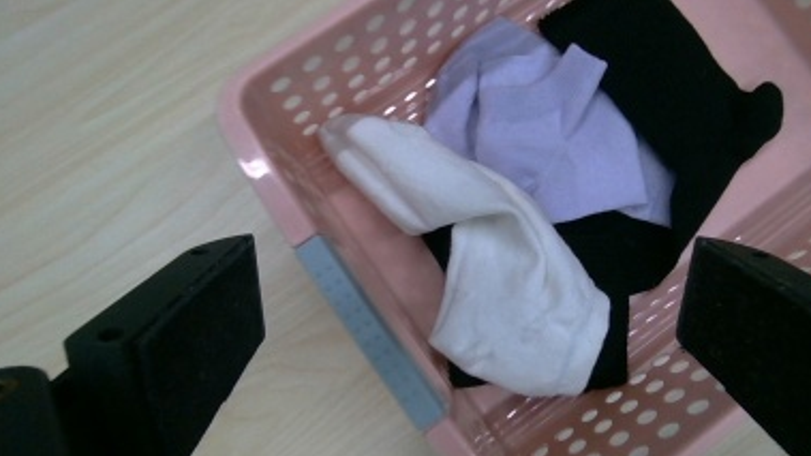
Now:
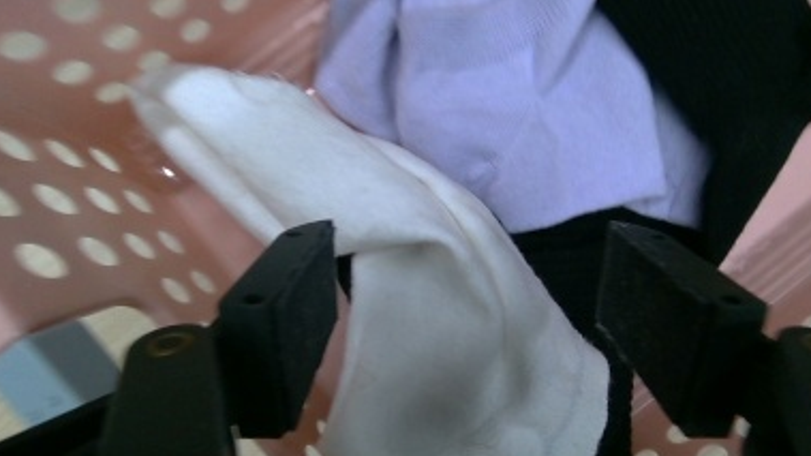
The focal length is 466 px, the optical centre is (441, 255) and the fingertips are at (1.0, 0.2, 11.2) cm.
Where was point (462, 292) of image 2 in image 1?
[521, 244]
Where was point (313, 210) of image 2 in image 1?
[436, 195]
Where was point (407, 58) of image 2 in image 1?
[484, 114]
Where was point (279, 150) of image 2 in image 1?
[413, 163]
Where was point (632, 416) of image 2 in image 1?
[628, 344]
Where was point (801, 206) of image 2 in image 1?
[744, 217]
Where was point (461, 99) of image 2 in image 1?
[516, 139]
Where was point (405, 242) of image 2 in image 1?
[489, 213]
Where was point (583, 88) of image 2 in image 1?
[592, 136]
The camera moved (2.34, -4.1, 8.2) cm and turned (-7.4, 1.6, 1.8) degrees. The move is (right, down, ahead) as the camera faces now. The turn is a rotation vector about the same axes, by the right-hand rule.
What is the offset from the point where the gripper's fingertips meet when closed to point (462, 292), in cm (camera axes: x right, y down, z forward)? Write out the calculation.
In image 1: (521, 244)
Lens distortion: small
Corrected for the turn = (521, 244) rotated by (7.4, -1.6, -1.8) degrees = (507, 181)
Disparity in y = 181 - 292 = -111 px
Pixels from centre = 181 - 255 = -74 px
Depth = (focal length * move down - pixels from centre * move ahead) / disparity = (466 * (-4.1) - (-74) * 8.2) / (-111) = (-1910.6 - (-606.8)) / (-111) = -1303.8 / (-111) = 11.7 cm
Right of the camera = (x - centre x) * depth / focal length = (462 - 441) * 11.7 / 466 = 0.5 cm
Down from the camera = (y - centre y) * depth / focal length = (292 - 255) * 11.7 / 466 = 0.9 cm
From the fingertips = (right, down, depth) - fingertips = (0.5, 0.9, 11.7) - (1.0, 0.2, 11.2) = (-0.5, 0.7, 0.5) cm
Between the fingers? yes
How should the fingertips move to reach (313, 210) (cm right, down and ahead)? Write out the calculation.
In image 1: (436, 195)
Lens distortion: small
Corrected for the turn = (436, 195) rotated by (7.4, -1.6, -1.8) degrees = (420, 133)
Disparity in x = 420 - 313 = 107 px
Pixels from centre = 420 - 441 = -21 px
Depth = (focal length * move right - pixels from centre * move ahead) / disparity = (466 * 2.34 - (-21) * 8.2) / 107 = (1090.44 - (-172.2)) / 107 = 1262.64 / 107 = 11.8 cm
Right of the camera = (x - centre x) * depth / focal length = (313 - 441) * 11.8 / 466 = -3.2 cm
Down from the camera = (y - centre y) * depth / focal length = (210 - 255) * 11.8 / 466 = -1.1 cm
From the fingertips = (right, down, depth) - fingertips = (-3.2, -1.1, 11.8) - (1.0, 0.2, 11.2) = (-4.2, -1.3, 0.6) cm
Between the fingers? maybe
